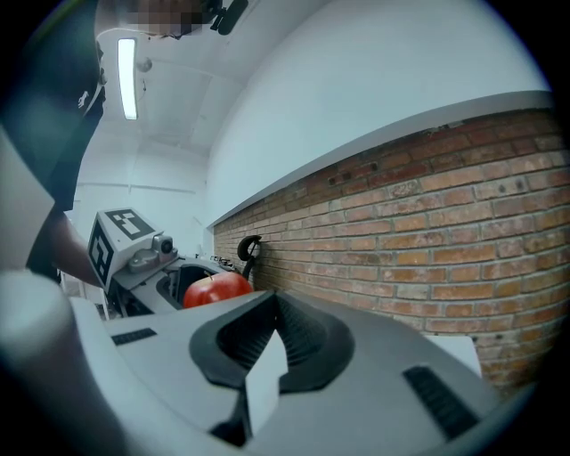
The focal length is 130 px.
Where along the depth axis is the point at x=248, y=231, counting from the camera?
46.4 in

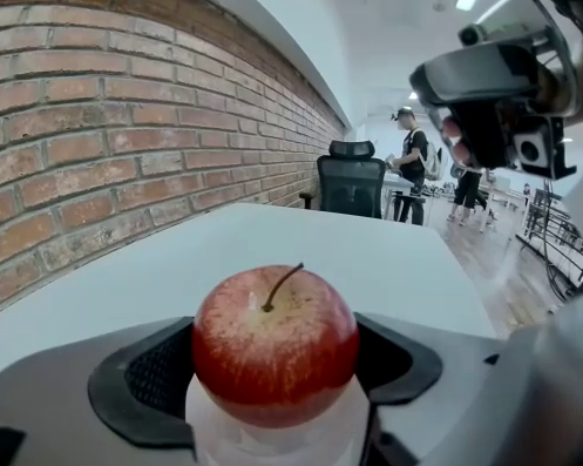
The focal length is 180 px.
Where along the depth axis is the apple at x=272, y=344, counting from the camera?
2.6 in

